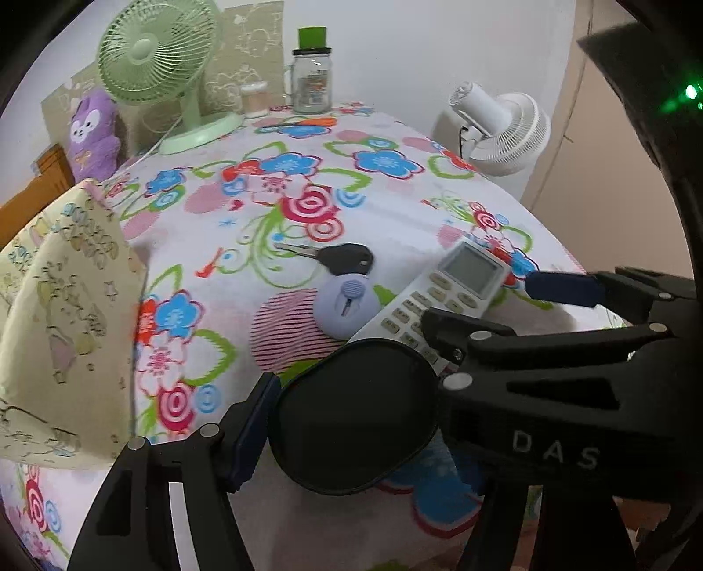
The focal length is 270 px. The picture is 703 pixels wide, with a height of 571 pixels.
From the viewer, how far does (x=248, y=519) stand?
8.9 cm

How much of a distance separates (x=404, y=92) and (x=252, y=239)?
66.7 centimetres

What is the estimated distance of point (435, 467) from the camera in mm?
108

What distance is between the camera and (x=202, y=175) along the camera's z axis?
264mm

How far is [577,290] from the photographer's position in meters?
0.11

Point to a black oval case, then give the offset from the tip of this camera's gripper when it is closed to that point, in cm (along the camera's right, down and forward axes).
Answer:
(356, 417), offset (0.1, 0.7, -3.3)

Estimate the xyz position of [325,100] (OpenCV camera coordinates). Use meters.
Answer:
(-0.053, -0.386, 0.396)

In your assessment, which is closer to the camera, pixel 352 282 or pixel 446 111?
pixel 352 282

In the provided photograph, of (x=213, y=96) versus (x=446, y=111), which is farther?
(x=446, y=111)

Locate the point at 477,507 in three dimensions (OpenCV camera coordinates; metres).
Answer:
(0.059, 0.097, 0.094)

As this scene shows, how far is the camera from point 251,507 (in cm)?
9.3

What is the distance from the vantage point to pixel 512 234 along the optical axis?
0.22 m

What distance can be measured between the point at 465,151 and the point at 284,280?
0.68 metres

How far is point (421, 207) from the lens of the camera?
22.6 cm

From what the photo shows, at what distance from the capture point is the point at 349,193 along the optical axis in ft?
0.76

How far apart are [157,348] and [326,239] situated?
0.465ft

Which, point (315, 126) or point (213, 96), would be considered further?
point (213, 96)

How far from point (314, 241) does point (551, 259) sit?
214 millimetres
